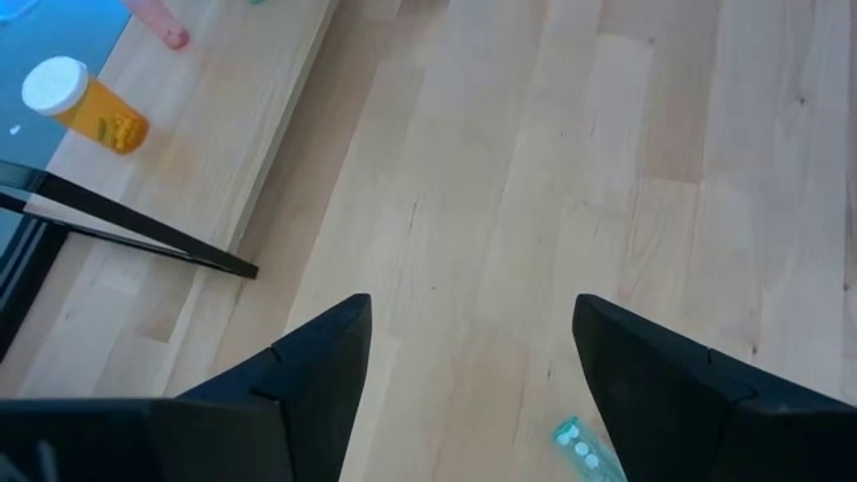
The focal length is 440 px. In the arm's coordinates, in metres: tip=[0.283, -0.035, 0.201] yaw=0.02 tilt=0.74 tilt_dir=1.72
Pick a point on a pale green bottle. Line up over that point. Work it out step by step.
Pale green bottle: pixel (588, 449)
Going straight down, the gripper lands at: (482, 383)
Gap right in the picture ~ 0.065 m
Gap up in the picture ~ -0.041 m
Picture right, in the arm's axes = (cos(yaw), sin(yaw)) = (cos(0.02), sin(0.02)) = (1.000, 0.020)
Picture up, in the arm's axes = (-sin(yaw), cos(yaw)) = (-0.020, 1.000)
Move = gap right * picture right + gap up * picture up = 0.065 * (1.000, 0.020) + (-0.041) * (-0.020, 1.000) = (0.066, -0.040) m
Goal = tip + move = (0.283, -0.035) + (0.066, -0.040) = (0.349, -0.075) m
Length of the move = sqrt(0.066**2 + (-0.040)**2) = 0.077 m
Lined up before the move (within 0.02 m)? 0.077 >= 0.02, so no
